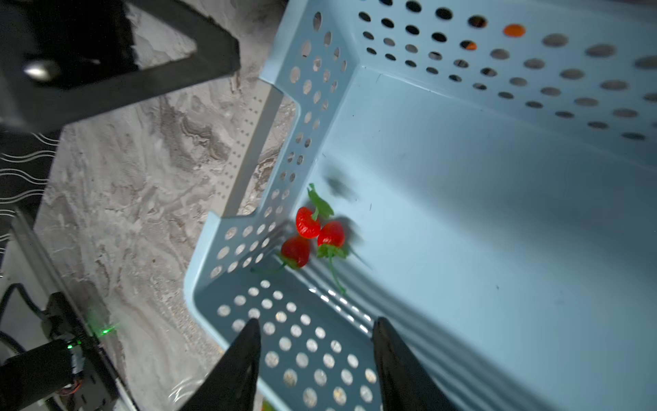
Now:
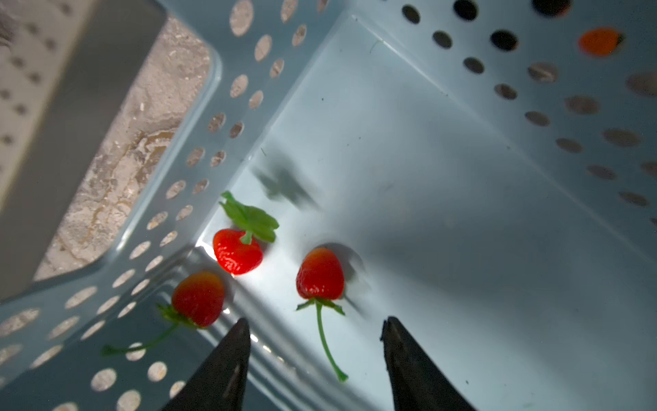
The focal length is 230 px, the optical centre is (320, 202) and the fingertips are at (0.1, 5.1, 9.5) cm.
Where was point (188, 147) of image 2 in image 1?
[287, 151]
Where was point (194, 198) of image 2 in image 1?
[290, 185]
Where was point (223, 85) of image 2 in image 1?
[301, 118]
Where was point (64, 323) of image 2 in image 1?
[240, 246]
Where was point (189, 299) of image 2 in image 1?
[291, 248]
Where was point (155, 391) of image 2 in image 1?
[278, 303]
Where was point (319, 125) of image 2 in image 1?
[353, 132]
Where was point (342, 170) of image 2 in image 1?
[371, 157]
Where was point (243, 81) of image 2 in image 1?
[309, 114]
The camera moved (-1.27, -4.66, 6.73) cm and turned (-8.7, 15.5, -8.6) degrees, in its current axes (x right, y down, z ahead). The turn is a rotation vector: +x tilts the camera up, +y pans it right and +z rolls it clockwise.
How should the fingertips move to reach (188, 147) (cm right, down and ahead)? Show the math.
Same point in image 1: (287, 151)
Lens distortion: small, but non-square pixels can throw off triangulation
Depth ≈ 8.2 cm
Right of the camera ≈ -4.7 cm
Down from the camera ≈ -1.8 cm
Offset = (right, down, depth) - fingertips = (-4.7, -1.8, 8.2) - (0.1, 5.1, 9.5) = (-4.8, -6.9, -1.3) cm
Is that point where the fingertips would close? no
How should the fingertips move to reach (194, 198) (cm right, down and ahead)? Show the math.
Same point in image 1: (290, 185)
Lens distortion: small
Corrected for the turn = (290, 185) rotated by (8.7, -15.5, 8.6) degrees = (227, 137)
Parallax in y = 137 - 198 = -61 px
Pixels from centre = 137 - 202 = -65 px
Depth = (focal length * move down - pixels from centre * move ahead) / parallax = (230 * (-4.66) - (-65) * 6.73) / (-61) = (-1071.8 - (-437.45)) / (-61) = -634.35 / (-61) = 10.4 cm
Right of the camera = (x - centre x) * depth / focal length = (194 - 320) * 10.4 / 230 = -5.7 cm
Down from the camera = (y - centre y) * depth / focal length = (198 - 202) * 10.4 / 230 = -0.2 cm
Offset = (right, down, depth) - fingertips = (-5.7, -0.2, 10.4) - (0.1, 5.1, 9.5) = (-5.8, -5.3, 0.9) cm
Is that point where the fingertips would close? no
